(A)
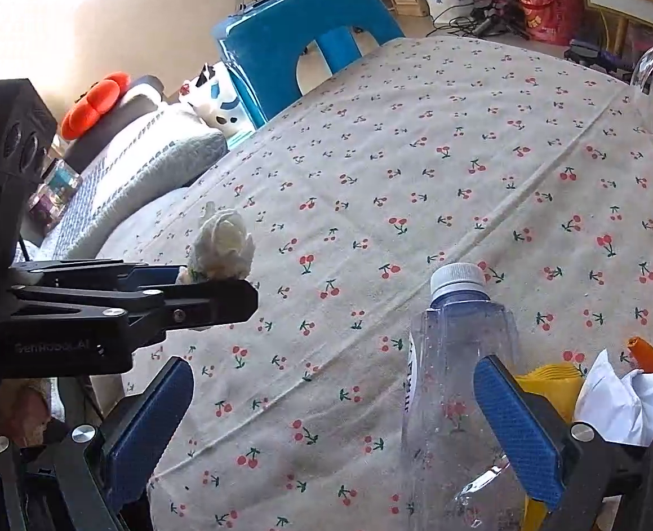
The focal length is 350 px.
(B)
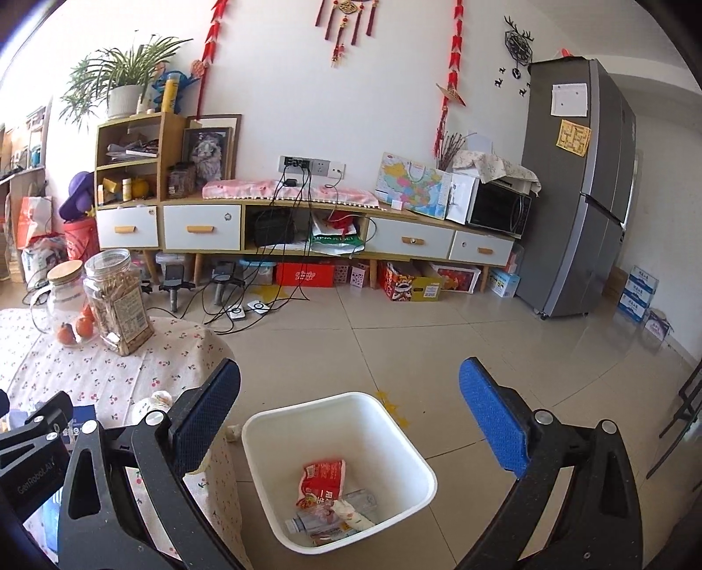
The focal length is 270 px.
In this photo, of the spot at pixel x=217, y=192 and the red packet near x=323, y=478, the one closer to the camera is the red packet near x=323, y=478.
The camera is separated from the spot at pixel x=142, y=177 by 97.0 cm.
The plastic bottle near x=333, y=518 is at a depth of 36.0 cm.
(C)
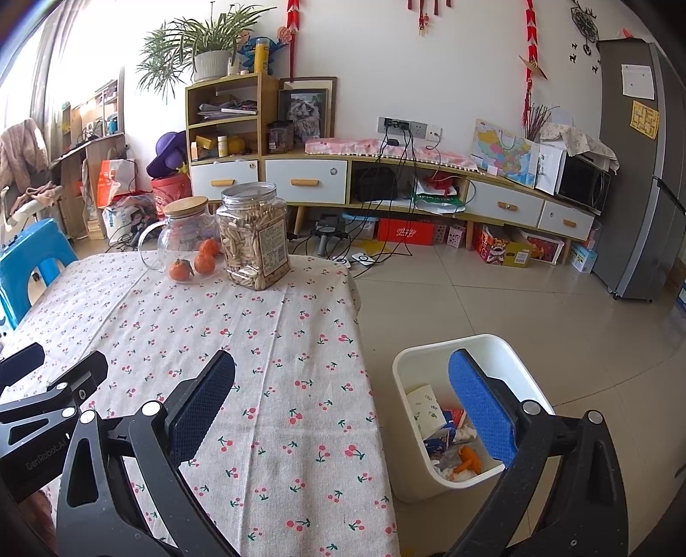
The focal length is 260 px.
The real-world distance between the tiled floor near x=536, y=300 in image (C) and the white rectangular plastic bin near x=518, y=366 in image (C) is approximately 82.2 cm.
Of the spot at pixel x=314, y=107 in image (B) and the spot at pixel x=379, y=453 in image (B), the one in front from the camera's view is the spot at pixel x=379, y=453 in image (B).
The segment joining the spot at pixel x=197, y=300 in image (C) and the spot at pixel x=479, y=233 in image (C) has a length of 128.5 cm.
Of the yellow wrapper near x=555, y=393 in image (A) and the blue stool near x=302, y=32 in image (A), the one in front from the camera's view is the yellow wrapper.
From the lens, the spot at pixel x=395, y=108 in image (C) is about 113.0 cm away.
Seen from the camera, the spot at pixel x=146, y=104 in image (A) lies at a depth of 113.0 cm.
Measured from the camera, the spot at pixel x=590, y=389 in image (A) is 10.6 cm away.
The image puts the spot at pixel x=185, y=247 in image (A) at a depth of 35.9 cm.
